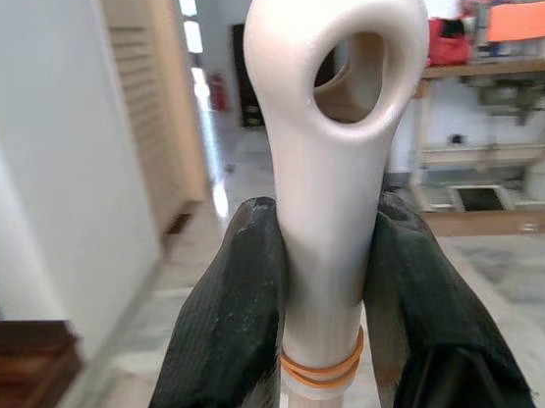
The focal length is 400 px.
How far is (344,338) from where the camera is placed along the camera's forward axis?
97mm

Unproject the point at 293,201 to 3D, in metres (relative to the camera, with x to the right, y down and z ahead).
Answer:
(0.004, 0.000, 0.075)

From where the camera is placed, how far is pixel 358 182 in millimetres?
70

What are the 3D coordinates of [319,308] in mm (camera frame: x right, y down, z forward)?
(11, 23, 88)

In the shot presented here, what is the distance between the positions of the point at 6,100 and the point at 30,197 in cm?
23.6

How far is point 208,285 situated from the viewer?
0.218 feet

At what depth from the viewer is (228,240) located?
80 millimetres

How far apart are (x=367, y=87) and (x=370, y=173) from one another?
0.60 inches

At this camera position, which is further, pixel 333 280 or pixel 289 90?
pixel 333 280

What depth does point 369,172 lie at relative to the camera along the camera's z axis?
0.069 m

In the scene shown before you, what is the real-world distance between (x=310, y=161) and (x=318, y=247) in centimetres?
1.9

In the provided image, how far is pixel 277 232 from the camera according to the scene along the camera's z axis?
7.9 centimetres

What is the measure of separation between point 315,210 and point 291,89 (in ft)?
0.074

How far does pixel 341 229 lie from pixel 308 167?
0.014m

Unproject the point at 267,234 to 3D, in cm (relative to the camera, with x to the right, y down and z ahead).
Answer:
(-0.1, 0.6, 7.7)

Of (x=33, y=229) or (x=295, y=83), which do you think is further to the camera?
(x=33, y=229)

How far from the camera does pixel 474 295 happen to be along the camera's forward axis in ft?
0.216

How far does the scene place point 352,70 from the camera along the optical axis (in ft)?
0.234

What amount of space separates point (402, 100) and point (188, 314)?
51 millimetres

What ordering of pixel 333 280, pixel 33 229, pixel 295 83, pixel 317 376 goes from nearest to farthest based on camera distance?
pixel 295 83
pixel 333 280
pixel 317 376
pixel 33 229

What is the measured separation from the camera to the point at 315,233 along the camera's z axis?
7.6cm

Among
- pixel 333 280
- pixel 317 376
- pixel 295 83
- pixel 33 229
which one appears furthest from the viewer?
pixel 33 229
